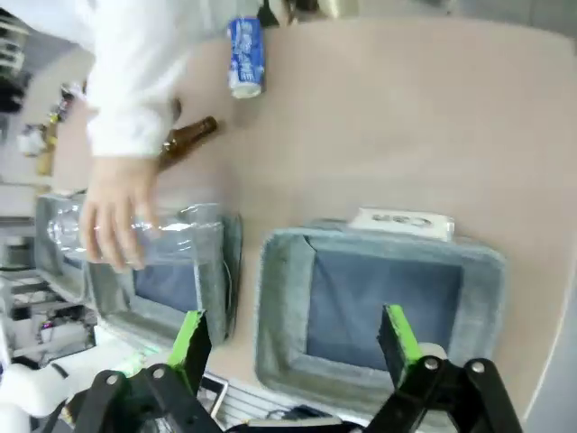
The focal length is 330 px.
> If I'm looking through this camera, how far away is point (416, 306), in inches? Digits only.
15.2
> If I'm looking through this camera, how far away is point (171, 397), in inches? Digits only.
3.3
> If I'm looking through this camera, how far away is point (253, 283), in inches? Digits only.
19.6
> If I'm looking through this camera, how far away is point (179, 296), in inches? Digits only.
22.0
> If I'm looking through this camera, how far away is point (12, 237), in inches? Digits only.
71.3
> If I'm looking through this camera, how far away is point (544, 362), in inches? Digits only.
12.3
